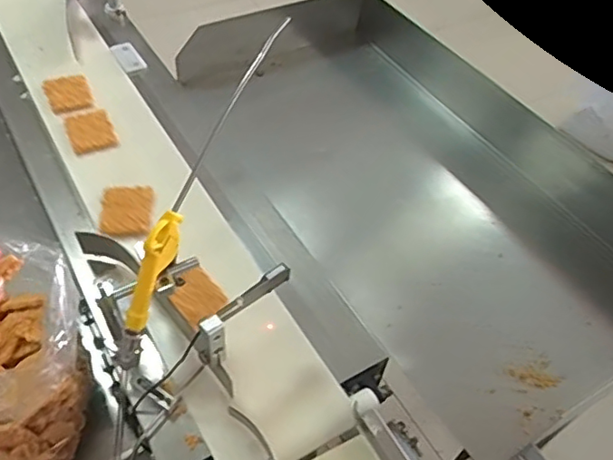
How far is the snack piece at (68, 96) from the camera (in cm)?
97.0
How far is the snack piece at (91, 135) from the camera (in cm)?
91.9
